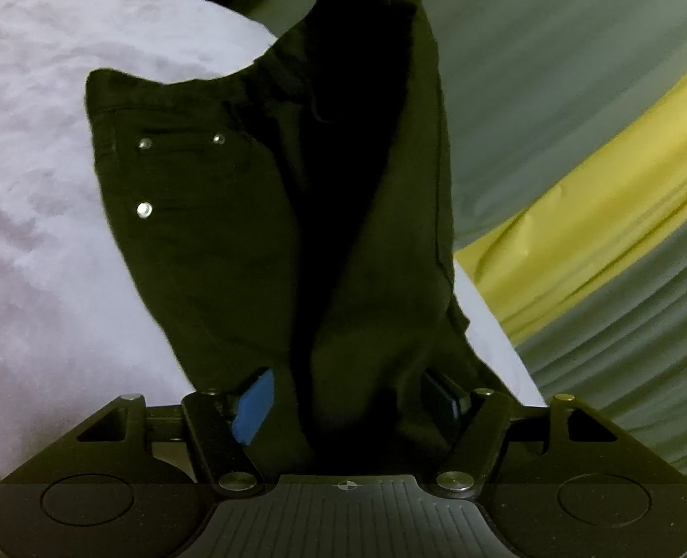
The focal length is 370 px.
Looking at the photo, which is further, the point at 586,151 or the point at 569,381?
the point at 569,381

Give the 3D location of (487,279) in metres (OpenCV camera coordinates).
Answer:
(0.411, -0.001, 0.998)

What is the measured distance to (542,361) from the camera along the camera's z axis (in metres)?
1.079

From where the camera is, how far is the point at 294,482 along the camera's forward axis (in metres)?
0.061

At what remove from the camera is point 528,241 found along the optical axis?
0.923m

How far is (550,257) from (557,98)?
1.553 ft

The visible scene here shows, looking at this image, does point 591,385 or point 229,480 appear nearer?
point 229,480

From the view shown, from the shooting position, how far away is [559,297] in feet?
3.127

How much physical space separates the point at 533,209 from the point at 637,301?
1.482ft

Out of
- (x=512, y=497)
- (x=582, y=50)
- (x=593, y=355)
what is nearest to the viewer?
(x=512, y=497)

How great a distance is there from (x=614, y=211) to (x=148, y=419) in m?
1.103

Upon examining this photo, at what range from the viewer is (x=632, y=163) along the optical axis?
750mm

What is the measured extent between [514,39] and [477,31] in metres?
0.120

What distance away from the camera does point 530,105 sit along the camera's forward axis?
2.929ft

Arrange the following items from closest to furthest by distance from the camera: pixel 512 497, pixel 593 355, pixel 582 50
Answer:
pixel 512 497
pixel 582 50
pixel 593 355

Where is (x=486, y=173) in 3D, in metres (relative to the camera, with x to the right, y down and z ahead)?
(0.424, -0.316, 1.006)

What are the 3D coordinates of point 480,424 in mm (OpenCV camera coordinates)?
(34, 36, 81)

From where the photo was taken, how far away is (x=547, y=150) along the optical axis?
0.895 m

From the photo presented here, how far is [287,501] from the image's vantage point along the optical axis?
5.5 centimetres

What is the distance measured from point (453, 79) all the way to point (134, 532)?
1226 mm

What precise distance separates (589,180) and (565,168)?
0.082 meters

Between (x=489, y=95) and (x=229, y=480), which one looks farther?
(x=489, y=95)

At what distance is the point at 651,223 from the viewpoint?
30.29 inches
